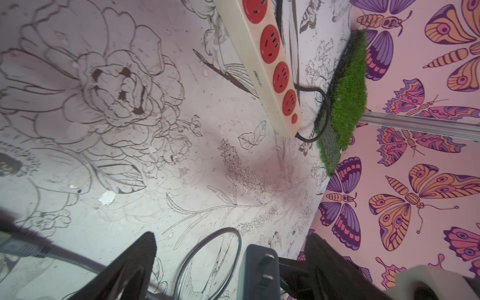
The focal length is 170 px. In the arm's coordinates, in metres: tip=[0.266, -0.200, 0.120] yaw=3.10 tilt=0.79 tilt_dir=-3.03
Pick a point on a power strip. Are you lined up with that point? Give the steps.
Power strip: pixel (270, 64)
Going straight down, the gripper lands at: (154, 172)
Offset right in the image ≈ 0.141 m
Offset up in the image ≈ 0.096 m
Image right, in the arm's axes = (cos(yaw), sin(yaw)) = (cos(3.10), sin(3.10)) = (-0.999, 0.042)
Image up, in the arm's axes = (-sin(yaw), cos(yaw)) = (-0.042, -0.999)
Move = offset right × image right + offset up × image up = 0.141 × (-0.999, 0.042) + 0.096 × (-0.042, -0.999) = (-0.145, -0.090) m
Goal = tip + move = (0.266, -0.200) + (-0.145, -0.090) = (0.121, -0.290) m
Length of the move = √((-0.145)² + (-0.090)²) = 0.171 m
Lined up (within 0.02 m)? 0.171 ≥ 0.02, so no
